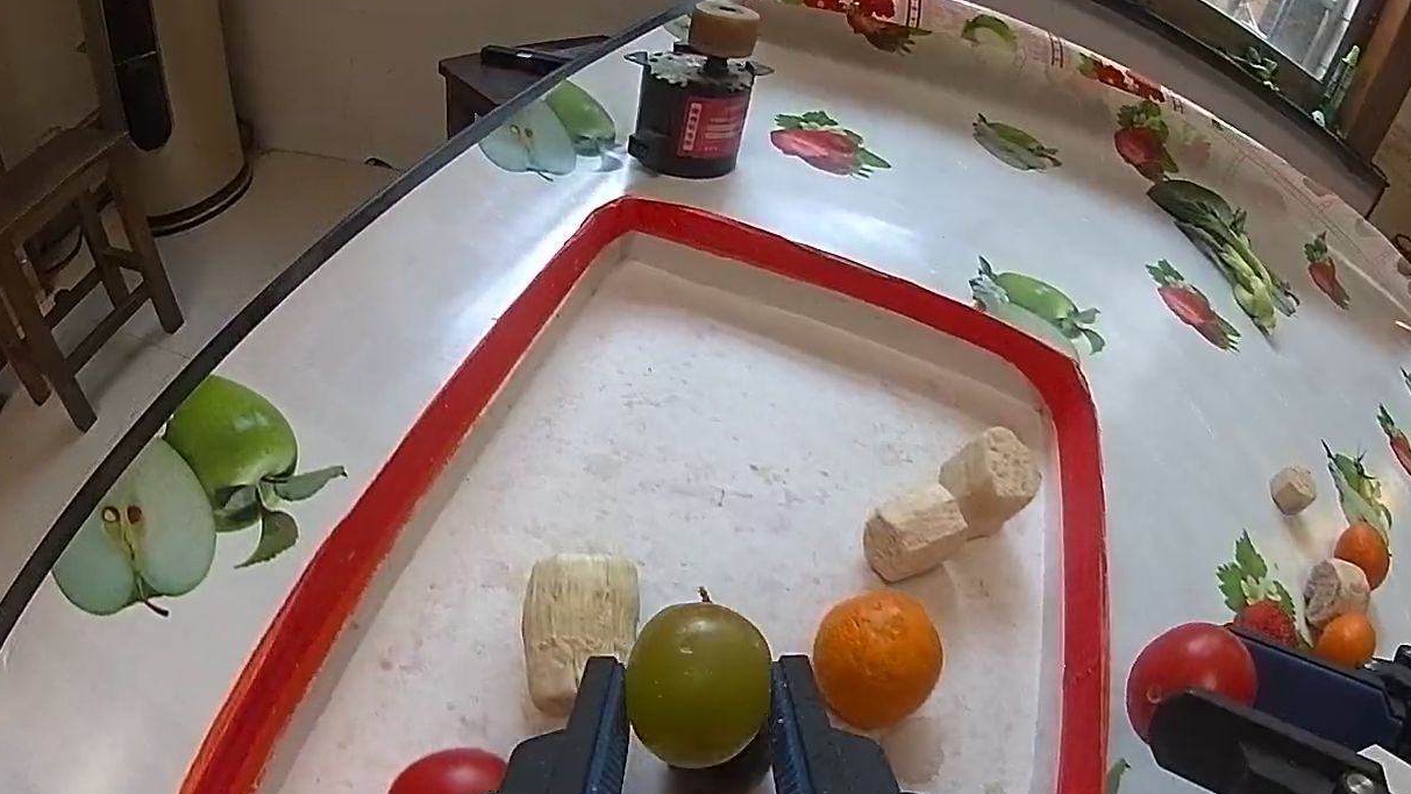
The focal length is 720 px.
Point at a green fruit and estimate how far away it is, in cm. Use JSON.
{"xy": [702, 661], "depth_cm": 11.4}
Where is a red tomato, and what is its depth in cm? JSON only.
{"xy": [449, 777], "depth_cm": 13.6}
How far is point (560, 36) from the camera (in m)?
1.284
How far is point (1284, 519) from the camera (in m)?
0.275
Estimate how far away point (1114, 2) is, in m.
0.895
